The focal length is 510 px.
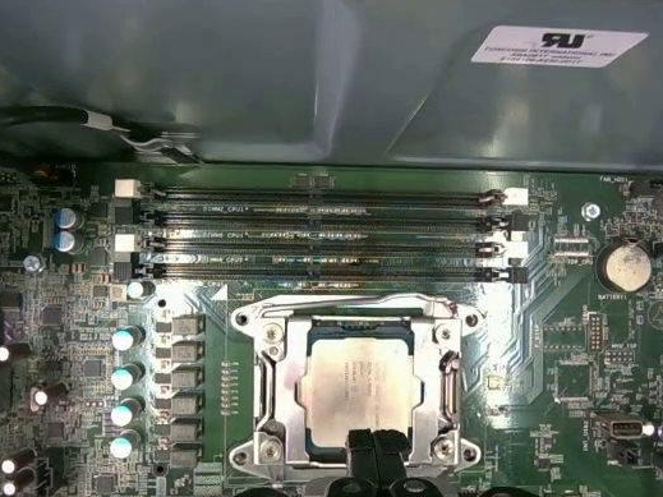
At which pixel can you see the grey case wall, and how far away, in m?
[320,74], 0.123 m

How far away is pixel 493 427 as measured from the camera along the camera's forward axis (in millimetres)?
208

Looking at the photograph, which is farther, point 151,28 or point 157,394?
point 157,394

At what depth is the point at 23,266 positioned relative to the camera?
201mm

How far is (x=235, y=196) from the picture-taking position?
0.205 meters

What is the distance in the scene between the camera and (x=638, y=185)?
0.215 metres

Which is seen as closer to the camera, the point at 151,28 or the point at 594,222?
the point at 151,28

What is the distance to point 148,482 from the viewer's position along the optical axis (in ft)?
0.657

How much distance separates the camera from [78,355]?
201 mm

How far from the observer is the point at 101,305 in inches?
7.96

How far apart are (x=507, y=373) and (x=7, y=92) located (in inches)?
7.88

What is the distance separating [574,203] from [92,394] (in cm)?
21.3

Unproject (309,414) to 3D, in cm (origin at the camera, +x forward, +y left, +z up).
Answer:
(19.8, 0.8, -6.5)

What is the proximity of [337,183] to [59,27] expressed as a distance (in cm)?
12.1

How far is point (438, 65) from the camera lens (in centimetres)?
11.3

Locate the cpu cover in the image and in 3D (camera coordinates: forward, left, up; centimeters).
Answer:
[358, 326], at (20.2, -1.1, -3.1)

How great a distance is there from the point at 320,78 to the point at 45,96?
0.080 meters

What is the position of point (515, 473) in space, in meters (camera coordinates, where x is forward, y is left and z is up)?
(0.208, -0.077, -0.094)

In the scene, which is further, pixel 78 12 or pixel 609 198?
pixel 609 198
